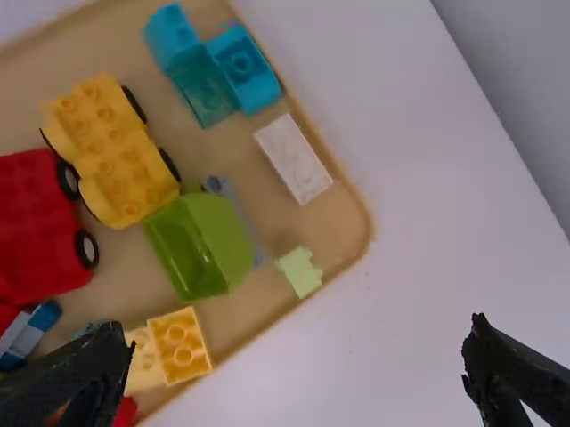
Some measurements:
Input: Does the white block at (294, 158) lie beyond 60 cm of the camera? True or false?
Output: false
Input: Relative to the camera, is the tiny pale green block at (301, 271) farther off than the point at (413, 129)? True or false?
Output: false
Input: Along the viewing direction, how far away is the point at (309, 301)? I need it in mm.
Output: roughly 278 mm
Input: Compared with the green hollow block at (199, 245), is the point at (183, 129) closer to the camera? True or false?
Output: false
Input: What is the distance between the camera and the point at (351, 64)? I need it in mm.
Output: roughly 291 mm
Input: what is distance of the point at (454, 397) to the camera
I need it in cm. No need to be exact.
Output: roughly 30 cm
